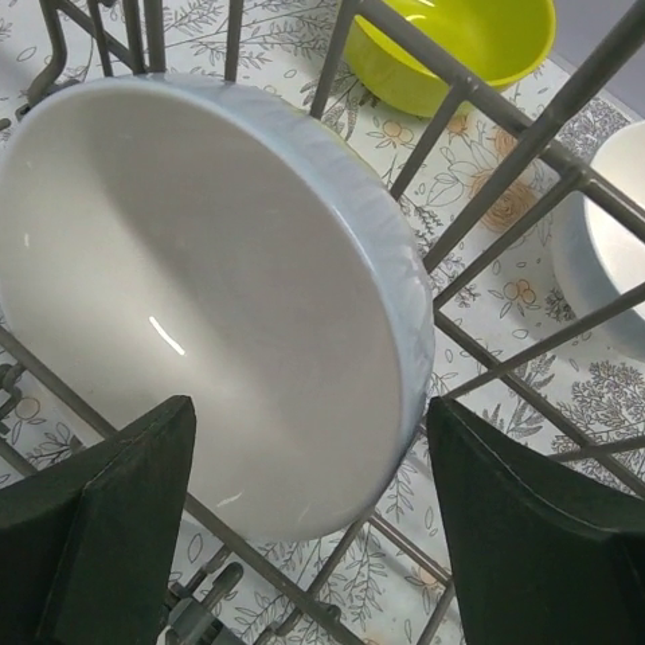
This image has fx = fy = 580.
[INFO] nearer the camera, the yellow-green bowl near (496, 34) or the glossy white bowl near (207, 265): the glossy white bowl
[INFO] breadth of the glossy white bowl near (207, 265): 108 millimetres
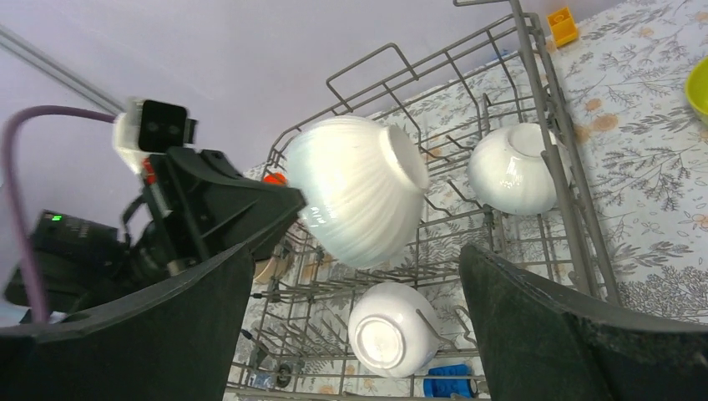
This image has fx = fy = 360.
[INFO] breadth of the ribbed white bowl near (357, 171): 88 millimetres
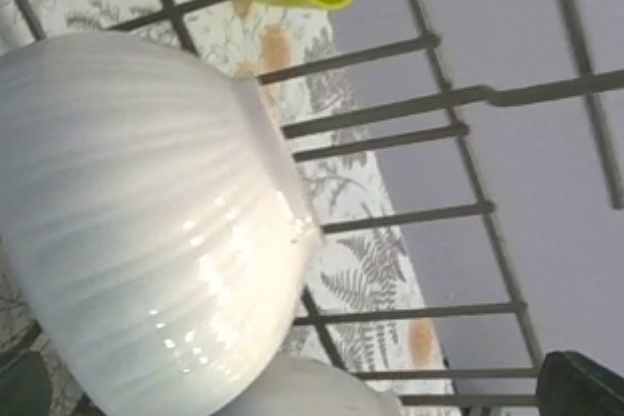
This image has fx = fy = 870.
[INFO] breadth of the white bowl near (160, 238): 74 millimetres
